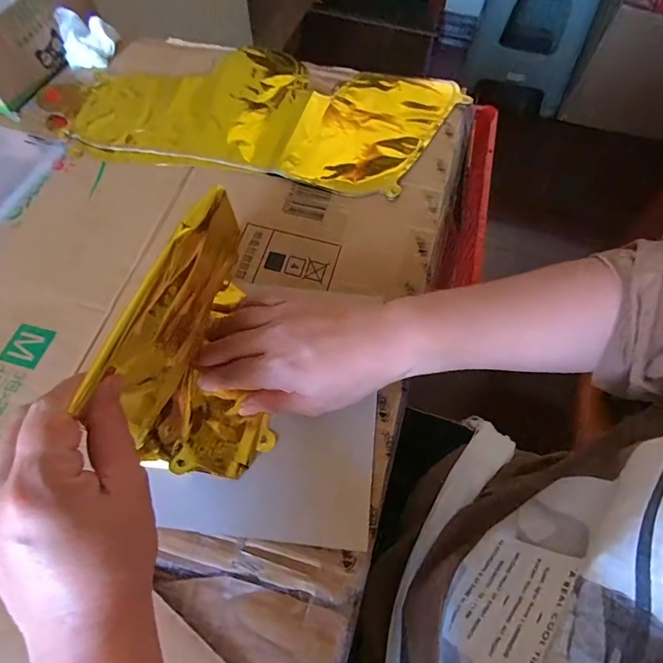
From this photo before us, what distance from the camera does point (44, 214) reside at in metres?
0.403

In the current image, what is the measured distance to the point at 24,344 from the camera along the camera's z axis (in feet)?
1.120

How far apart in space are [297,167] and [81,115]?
0.249m

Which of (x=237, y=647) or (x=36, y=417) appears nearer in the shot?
(x=36, y=417)

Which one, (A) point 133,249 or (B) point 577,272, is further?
(A) point 133,249

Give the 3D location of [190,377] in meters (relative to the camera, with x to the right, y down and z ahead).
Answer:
(-0.108, 0.035, 0.326)

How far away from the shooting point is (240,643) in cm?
25.9

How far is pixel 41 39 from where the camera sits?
1.548 ft

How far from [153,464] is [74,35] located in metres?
0.501

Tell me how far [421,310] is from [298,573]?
18.9 centimetres

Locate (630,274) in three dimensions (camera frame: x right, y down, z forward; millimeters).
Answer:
(200, -38, 286)

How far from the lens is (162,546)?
11.02 inches

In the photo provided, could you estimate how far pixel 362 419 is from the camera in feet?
1.028

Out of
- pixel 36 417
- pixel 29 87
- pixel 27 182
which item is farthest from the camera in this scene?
pixel 29 87

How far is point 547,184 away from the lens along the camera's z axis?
2.966 feet

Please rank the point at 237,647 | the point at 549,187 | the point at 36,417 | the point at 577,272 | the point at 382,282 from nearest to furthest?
1. the point at 36,417
2. the point at 237,647
3. the point at 577,272
4. the point at 382,282
5. the point at 549,187

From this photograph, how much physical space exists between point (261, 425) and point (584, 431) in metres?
0.276

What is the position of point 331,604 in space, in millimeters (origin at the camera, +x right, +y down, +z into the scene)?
(0, 174, 272)

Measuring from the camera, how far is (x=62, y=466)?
7.07 inches

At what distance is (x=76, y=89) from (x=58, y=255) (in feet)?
0.749

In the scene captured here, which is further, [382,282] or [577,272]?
[382,282]

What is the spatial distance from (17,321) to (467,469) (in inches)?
17.89

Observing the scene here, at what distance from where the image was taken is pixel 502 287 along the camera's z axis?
30.7 cm
